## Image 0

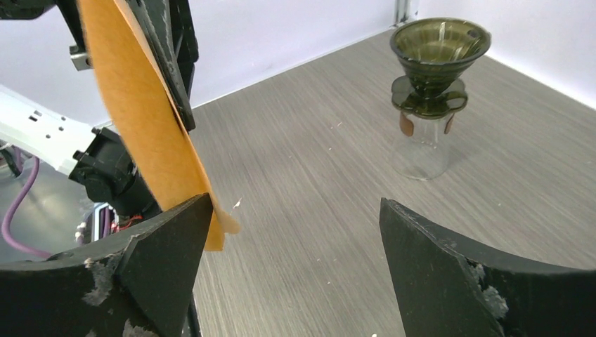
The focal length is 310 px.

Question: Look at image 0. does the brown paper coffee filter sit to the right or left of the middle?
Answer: left

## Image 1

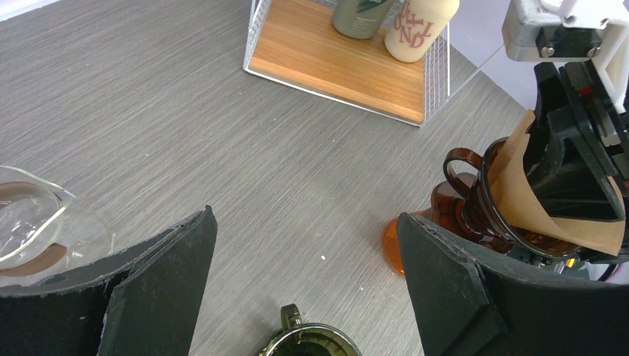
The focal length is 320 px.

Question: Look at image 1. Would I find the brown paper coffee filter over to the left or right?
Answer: right

